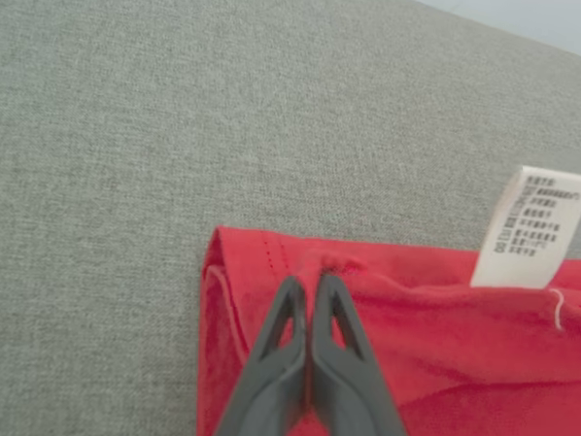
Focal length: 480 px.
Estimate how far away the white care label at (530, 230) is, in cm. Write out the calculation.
True size ≈ 3.1 cm
Edges: (509, 287), (554, 171)
Apparent size = √((554 - 509)² + (287 - 171)²) = 124 px
Distance = focal length · true size / apparent size = 480 · 3.1 / 124 = 12.0 cm
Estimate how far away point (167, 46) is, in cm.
19.7
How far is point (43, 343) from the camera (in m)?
0.123
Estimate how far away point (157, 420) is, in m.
0.122
